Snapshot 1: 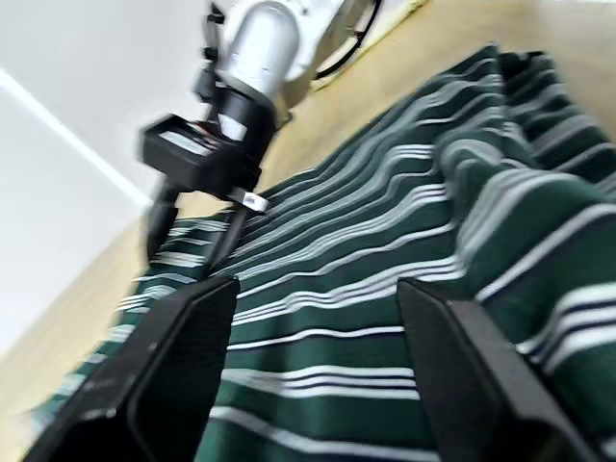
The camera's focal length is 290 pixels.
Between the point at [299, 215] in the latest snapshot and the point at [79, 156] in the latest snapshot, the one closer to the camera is the point at [299, 215] in the latest snapshot.
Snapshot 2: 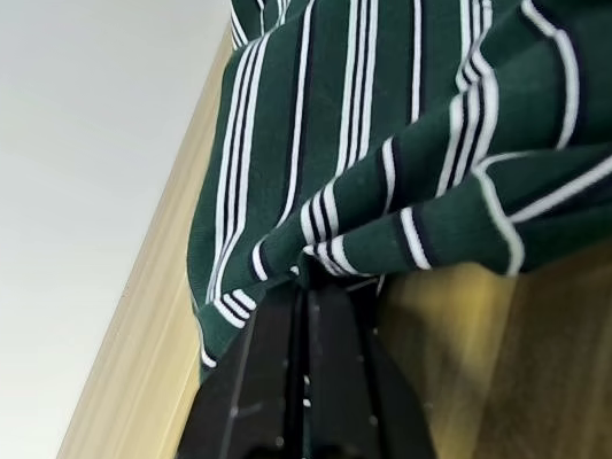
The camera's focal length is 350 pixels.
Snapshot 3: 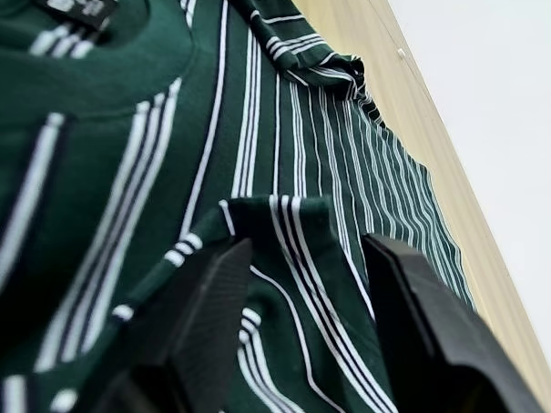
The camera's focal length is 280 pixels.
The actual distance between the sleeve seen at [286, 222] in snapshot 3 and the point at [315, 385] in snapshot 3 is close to 73 mm.
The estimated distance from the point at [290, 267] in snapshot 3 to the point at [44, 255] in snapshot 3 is 86 mm.
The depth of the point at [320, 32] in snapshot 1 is 195 mm.
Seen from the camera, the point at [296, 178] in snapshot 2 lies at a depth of 126 mm.
